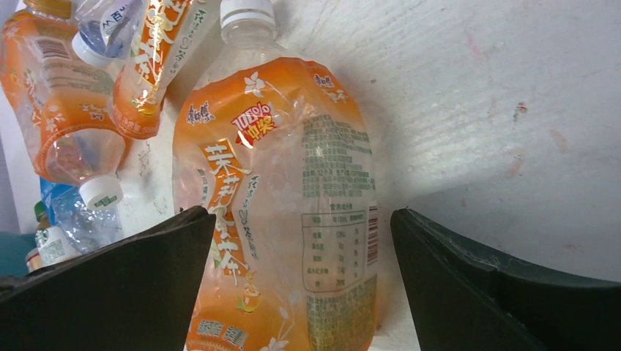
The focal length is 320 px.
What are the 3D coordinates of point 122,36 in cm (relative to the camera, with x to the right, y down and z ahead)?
(-15.1, -11.3, 25.7)

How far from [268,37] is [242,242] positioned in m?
0.12

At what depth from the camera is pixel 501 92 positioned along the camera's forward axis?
0.12 m

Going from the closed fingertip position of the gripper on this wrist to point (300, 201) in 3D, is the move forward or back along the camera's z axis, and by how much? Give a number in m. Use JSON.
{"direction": "back", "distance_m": 0.022}

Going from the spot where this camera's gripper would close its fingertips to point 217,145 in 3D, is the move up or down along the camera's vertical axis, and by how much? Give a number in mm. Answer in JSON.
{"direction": "up", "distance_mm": 32}

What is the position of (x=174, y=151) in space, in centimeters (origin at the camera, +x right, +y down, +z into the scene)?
(-7.3, -1.3, 17.2)

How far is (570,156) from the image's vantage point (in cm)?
11.2

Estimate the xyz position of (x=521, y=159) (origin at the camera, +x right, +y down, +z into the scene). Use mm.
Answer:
(82, -6, 121)

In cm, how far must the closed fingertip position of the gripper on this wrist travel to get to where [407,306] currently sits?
6.9

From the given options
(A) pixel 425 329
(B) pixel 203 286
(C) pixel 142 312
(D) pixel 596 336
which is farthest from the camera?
(B) pixel 203 286

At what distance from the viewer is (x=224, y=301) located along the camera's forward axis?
0.505 feet

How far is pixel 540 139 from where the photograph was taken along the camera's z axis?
0.382ft

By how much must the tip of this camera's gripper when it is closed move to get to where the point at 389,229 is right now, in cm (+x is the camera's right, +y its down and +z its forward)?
(4.3, 0.9, 0.7)

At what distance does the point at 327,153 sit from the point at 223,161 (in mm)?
55

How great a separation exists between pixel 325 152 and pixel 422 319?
0.231 ft

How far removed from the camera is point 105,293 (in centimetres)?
7.0

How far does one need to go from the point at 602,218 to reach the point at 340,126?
9.7 centimetres

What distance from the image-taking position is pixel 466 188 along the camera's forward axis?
0.13 m

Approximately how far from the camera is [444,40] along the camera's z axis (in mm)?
133

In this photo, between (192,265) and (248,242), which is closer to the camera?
(192,265)

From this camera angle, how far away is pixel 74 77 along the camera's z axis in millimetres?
273

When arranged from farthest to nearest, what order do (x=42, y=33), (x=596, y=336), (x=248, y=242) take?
(x=42, y=33) → (x=248, y=242) → (x=596, y=336)

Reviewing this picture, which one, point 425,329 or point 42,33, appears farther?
point 42,33

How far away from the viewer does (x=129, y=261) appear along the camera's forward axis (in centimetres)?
8.2

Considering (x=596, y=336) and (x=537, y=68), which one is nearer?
(x=596, y=336)

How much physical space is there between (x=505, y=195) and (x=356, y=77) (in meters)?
0.09

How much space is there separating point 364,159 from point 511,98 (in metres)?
0.06
